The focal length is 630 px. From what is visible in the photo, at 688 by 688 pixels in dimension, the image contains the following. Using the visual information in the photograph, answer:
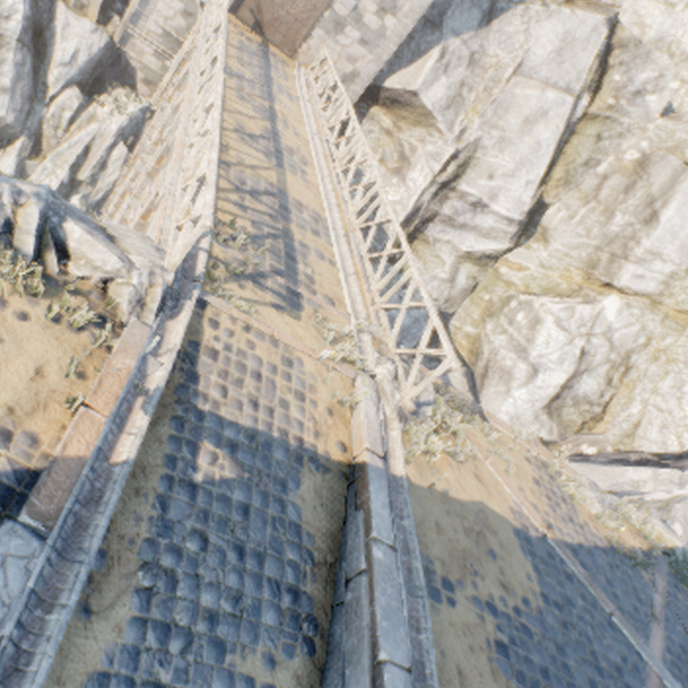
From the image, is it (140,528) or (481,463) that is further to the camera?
(481,463)

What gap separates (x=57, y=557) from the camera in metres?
4.82

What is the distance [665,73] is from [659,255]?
27.0 feet

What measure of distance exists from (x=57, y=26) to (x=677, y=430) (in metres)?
25.2

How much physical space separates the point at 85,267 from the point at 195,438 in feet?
8.08

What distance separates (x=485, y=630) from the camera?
7.98 metres

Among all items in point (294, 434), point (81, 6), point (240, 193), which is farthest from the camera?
point (81, 6)

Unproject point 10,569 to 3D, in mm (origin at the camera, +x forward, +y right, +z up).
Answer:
(4423, -2443, -1641)

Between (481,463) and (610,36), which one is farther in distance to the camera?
(610,36)

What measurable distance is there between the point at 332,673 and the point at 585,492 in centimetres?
780

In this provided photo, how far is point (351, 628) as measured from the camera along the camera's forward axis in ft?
22.4

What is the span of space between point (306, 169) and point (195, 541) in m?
11.1

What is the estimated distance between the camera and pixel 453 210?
26058mm

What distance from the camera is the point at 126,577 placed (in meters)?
5.88

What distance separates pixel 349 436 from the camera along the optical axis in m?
9.16

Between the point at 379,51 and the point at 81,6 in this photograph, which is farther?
the point at 379,51

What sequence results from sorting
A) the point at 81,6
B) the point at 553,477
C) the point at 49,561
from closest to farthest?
the point at 49,561, the point at 553,477, the point at 81,6

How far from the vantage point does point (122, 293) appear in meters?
7.28

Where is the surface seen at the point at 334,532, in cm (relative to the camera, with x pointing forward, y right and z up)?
(797, -16, -234)

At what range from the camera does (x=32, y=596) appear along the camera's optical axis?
4466 millimetres

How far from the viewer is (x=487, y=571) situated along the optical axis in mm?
8889

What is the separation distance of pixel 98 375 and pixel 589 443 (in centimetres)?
1985

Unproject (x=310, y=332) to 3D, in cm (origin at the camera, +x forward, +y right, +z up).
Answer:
(991, -57, 20)
